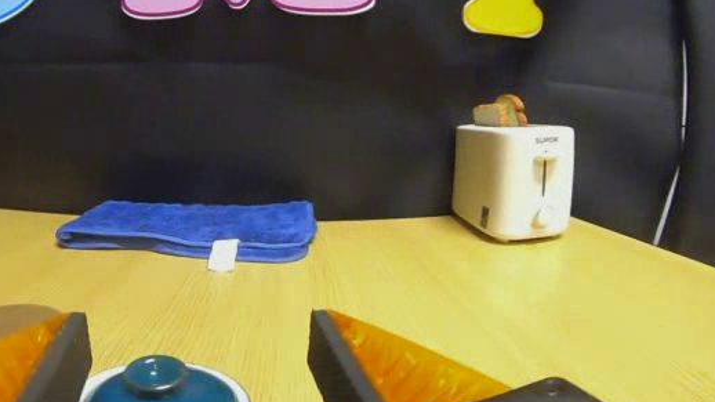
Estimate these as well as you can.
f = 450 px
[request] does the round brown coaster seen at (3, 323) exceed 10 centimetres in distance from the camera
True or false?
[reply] True.
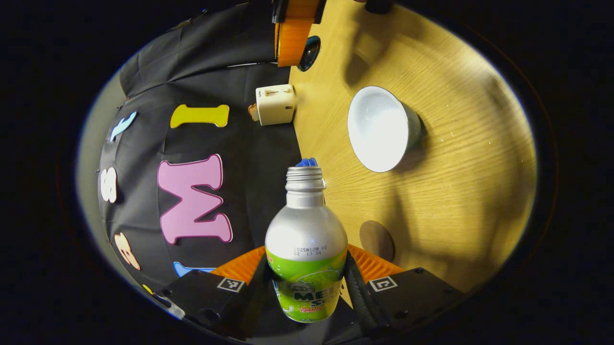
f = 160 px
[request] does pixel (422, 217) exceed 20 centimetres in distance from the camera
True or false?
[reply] False.
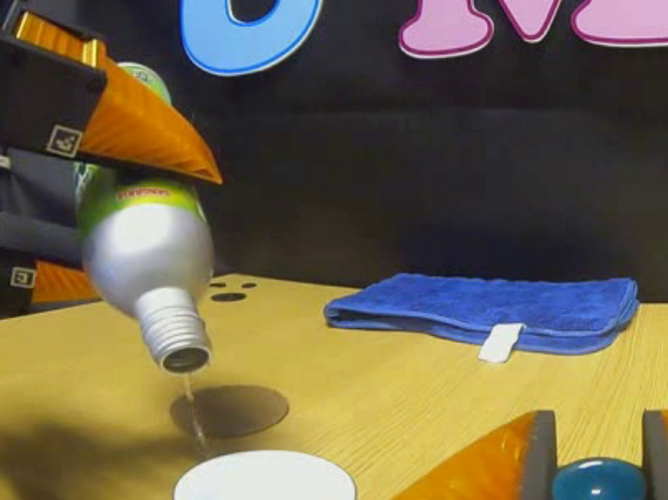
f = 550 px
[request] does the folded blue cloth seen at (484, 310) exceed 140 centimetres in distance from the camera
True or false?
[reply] False.
